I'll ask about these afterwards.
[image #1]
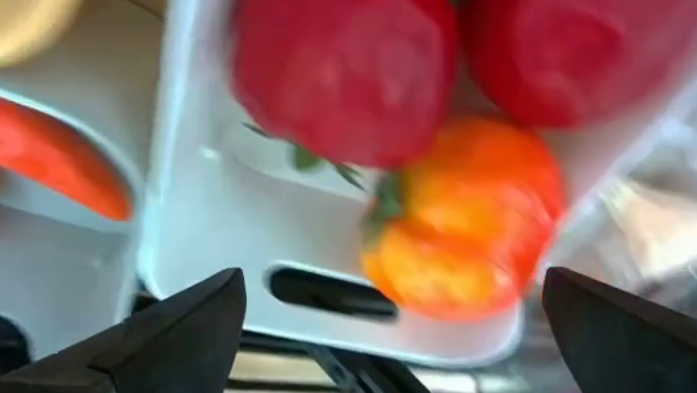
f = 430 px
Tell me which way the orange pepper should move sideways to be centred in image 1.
left
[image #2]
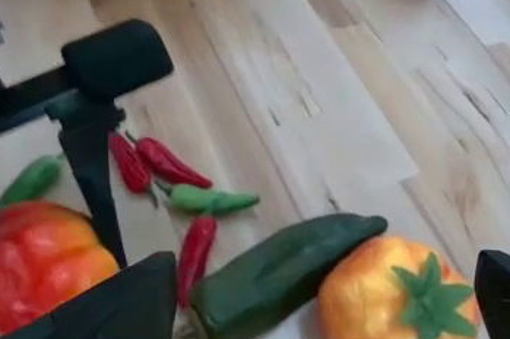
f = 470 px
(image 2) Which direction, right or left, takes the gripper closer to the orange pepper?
left
